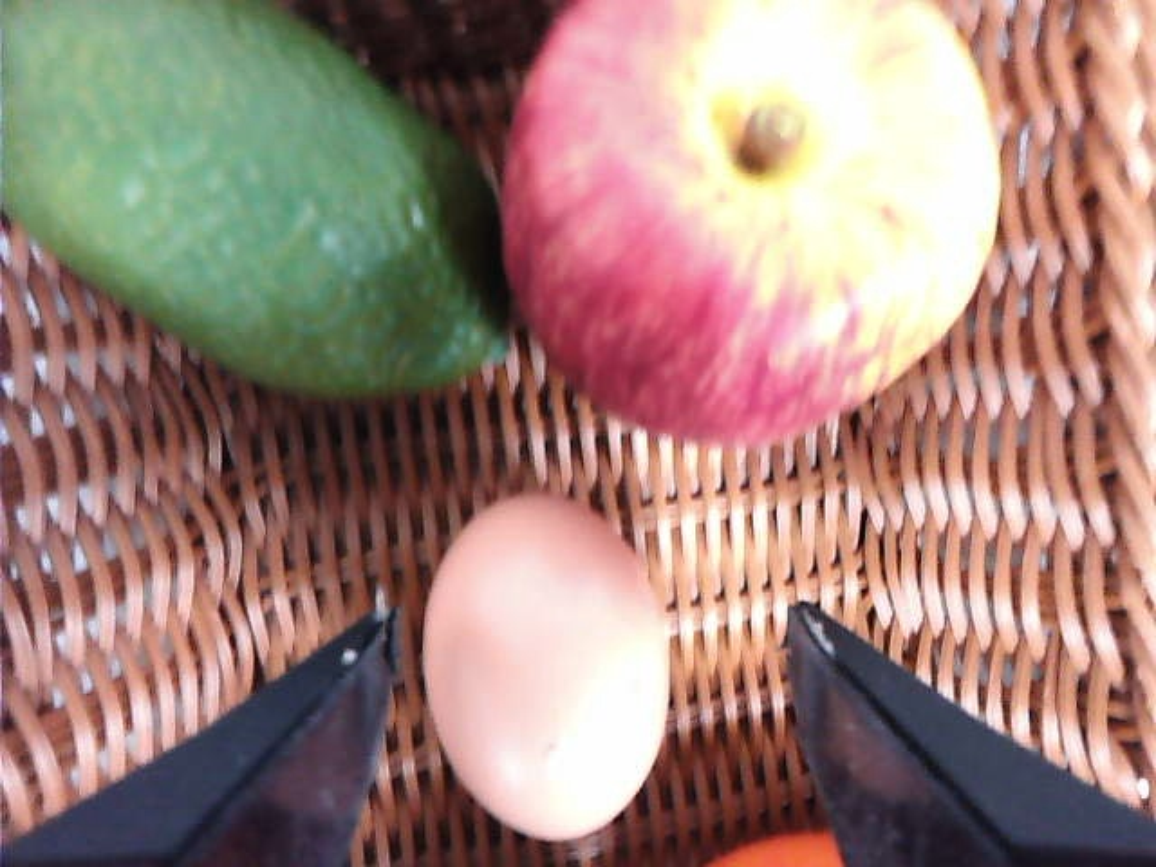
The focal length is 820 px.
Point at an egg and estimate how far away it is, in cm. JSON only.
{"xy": [544, 640], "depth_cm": 13.3}
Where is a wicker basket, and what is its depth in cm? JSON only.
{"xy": [203, 522], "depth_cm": 15.7}
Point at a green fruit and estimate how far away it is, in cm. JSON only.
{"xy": [219, 170], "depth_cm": 10.8}
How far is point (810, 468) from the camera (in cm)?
17.3
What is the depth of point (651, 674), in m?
0.140
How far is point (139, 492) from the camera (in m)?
0.146
